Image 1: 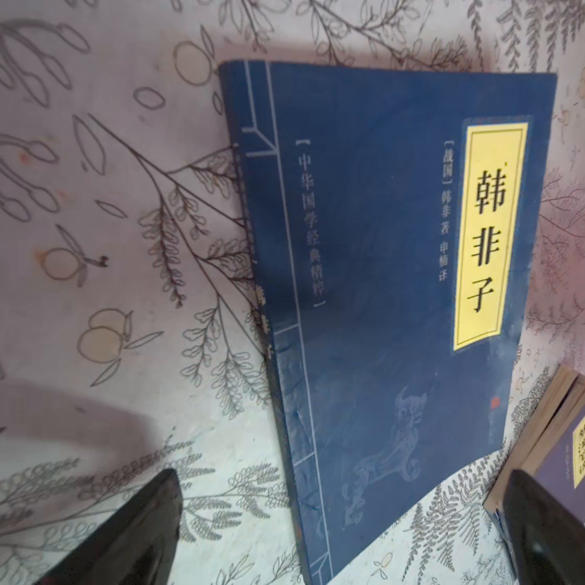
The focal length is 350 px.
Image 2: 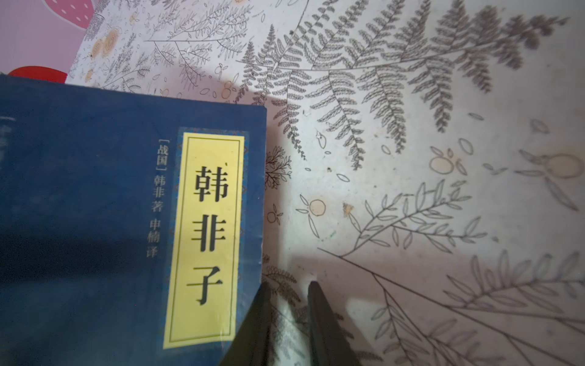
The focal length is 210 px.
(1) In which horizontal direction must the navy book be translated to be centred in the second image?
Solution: right
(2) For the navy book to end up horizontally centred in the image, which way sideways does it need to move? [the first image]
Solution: left
